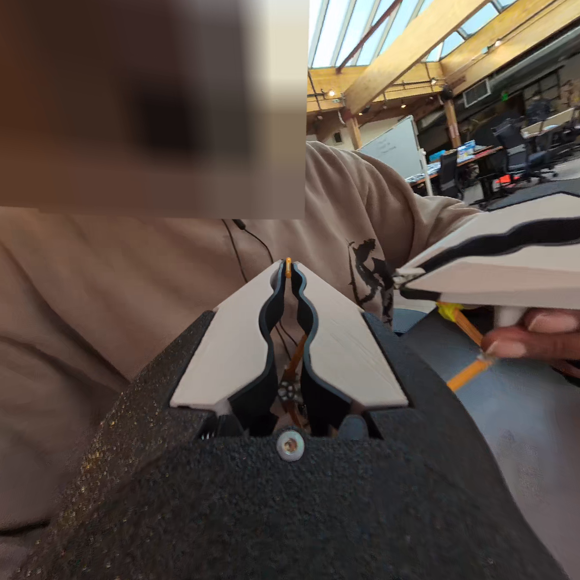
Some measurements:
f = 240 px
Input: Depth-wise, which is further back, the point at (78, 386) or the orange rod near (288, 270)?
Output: point at (78, 386)
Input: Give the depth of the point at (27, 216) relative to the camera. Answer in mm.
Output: 199
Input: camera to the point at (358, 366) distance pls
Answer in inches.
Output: 2.9
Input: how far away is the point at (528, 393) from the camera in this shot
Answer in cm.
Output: 19.0
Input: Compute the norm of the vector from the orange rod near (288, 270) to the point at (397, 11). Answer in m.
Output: 7.189
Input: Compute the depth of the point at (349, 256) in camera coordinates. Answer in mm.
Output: 300
